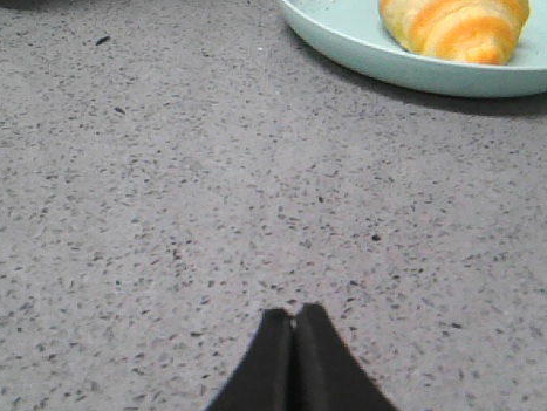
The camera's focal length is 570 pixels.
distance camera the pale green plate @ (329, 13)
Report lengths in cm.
36.0
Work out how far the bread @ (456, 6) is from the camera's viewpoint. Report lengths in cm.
28.9
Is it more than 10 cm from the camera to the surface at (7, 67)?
Yep.
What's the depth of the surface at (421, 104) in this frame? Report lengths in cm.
28.2
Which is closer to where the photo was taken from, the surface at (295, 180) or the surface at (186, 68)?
surface at (295, 180)
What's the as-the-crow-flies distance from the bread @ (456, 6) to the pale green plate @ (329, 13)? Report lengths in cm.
9.4
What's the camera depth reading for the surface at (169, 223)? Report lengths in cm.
20.1
